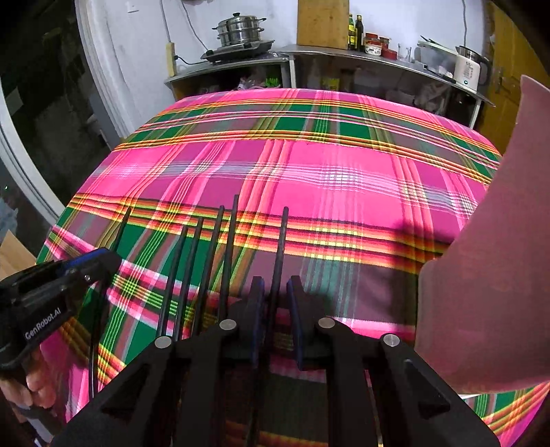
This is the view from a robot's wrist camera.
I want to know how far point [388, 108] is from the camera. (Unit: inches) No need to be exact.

11 inches

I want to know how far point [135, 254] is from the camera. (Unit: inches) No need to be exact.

6 inches

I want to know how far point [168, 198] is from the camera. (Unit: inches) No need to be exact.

7 inches

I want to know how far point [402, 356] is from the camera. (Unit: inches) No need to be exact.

2 inches

